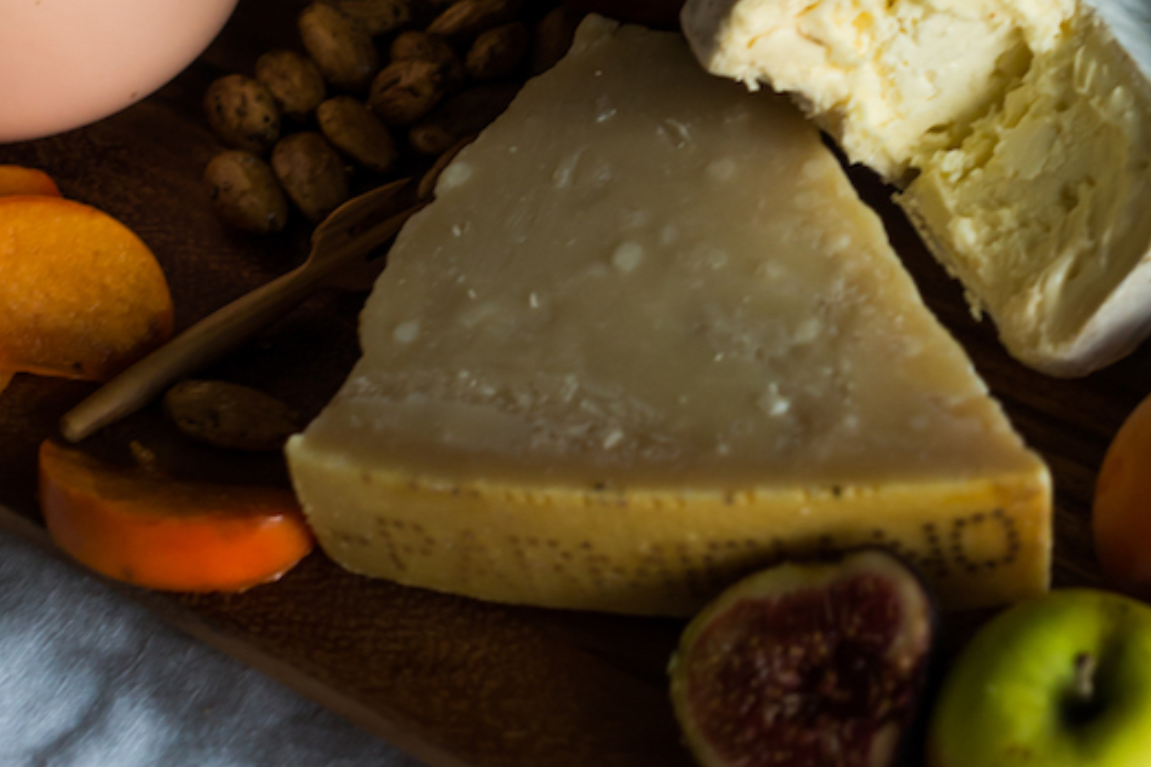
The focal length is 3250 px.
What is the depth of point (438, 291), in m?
0.55
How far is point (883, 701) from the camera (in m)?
0.50
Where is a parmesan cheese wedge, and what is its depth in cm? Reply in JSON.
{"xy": [659, 366], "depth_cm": 52.8}
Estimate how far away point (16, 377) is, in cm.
57.0
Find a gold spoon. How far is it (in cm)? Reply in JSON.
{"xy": [269, 300], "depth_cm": 56.8}
